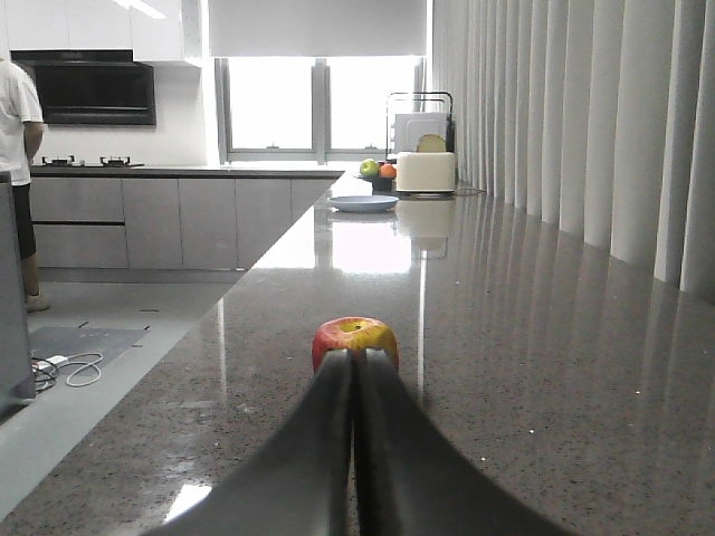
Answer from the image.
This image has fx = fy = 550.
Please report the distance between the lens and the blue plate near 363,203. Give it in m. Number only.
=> 1.69
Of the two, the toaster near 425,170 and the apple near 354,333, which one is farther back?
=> toaster
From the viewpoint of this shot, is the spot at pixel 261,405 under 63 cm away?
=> yes
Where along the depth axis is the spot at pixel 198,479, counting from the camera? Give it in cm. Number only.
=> 35
